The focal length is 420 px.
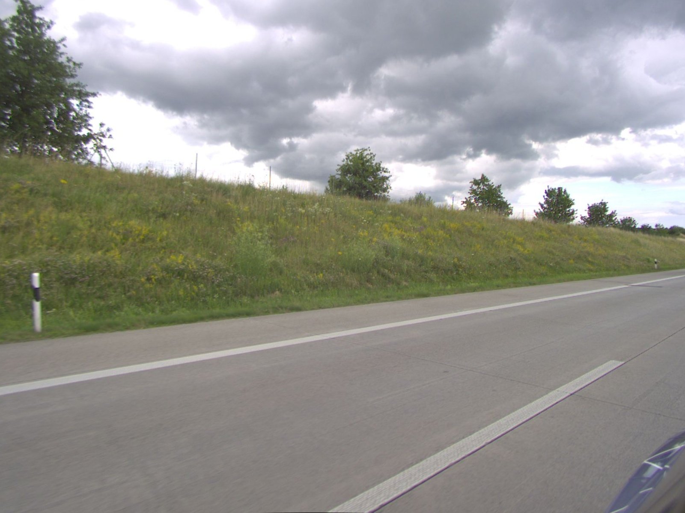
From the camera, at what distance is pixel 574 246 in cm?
4408

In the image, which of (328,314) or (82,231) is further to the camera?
(82,231)

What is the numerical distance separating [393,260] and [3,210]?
1491 centimetres

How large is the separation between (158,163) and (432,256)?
1444cm

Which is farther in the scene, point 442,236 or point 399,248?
point 442,236

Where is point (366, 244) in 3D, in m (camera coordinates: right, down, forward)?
(1.07, -0.53, 19.66)

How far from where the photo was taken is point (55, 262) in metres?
10.9

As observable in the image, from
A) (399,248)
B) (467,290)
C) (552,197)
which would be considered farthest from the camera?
(552,197)

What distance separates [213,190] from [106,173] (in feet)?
15.9

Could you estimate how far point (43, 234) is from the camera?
1206 cm

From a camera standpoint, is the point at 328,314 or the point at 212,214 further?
the point at 212,214

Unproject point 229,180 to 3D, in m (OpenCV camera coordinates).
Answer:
(-6.16, -4.01, 22.81)

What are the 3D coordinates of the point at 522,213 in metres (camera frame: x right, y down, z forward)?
(20.03, -4.69, 48.93)

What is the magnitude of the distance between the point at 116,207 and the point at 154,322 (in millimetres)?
9221

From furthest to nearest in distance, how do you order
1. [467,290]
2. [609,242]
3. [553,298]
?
[609,242]
[467,290]
[553,298]

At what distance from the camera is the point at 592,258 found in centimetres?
4112

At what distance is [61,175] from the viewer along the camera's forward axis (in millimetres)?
16498

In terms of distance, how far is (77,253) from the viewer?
11.9 m

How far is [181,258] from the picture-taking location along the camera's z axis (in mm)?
13394

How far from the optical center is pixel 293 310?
10.6 meters

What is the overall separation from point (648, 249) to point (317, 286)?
67.2m

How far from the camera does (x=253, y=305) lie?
10930 millimetres

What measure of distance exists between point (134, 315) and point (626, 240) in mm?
72376
